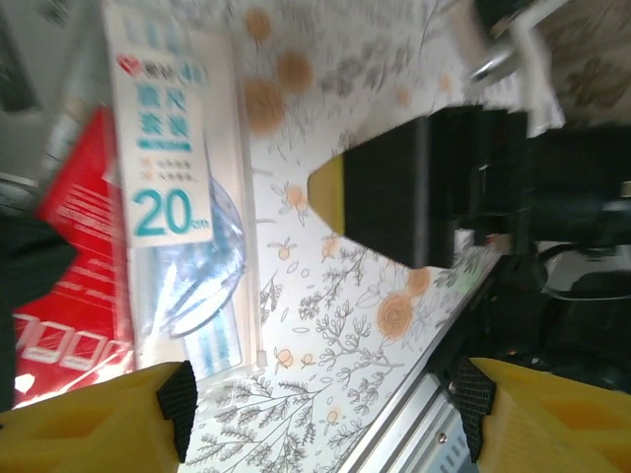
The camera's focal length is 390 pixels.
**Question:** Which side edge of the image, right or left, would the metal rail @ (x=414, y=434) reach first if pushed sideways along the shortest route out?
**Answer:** Right.

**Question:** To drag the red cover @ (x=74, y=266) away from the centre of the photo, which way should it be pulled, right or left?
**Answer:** Left.

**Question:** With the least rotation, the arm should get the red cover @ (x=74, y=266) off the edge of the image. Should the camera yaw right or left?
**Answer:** Right.

